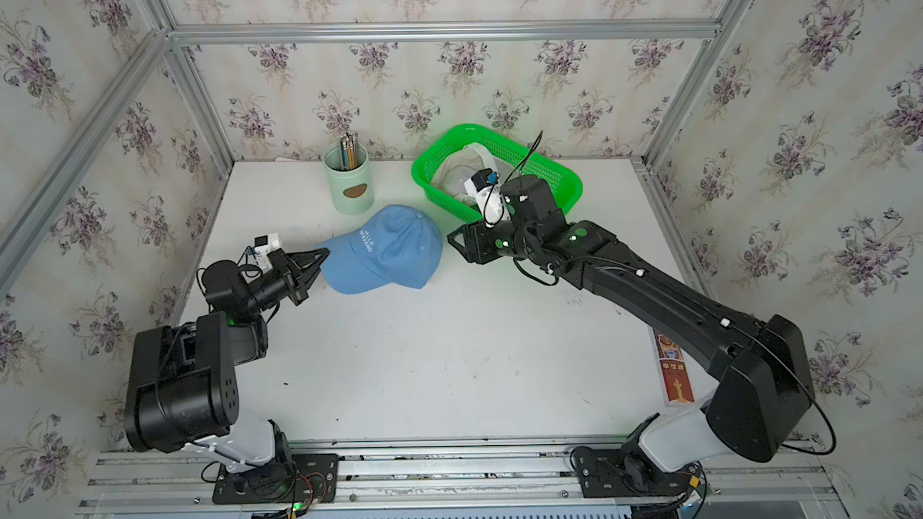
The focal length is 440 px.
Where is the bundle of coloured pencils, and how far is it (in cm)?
(348, 143), 102.5 cm
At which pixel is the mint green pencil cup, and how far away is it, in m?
(353, 191), 1.034 m
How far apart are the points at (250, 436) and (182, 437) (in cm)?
16.1
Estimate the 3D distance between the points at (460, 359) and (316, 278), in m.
0.327
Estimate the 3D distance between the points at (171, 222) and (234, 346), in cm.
53.0
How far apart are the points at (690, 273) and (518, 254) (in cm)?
60.6
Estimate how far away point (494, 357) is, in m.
0.879
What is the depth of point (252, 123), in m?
1.173
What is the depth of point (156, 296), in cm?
94.6
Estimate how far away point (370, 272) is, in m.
0.843
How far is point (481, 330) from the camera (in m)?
0.939
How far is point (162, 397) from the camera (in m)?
0.448
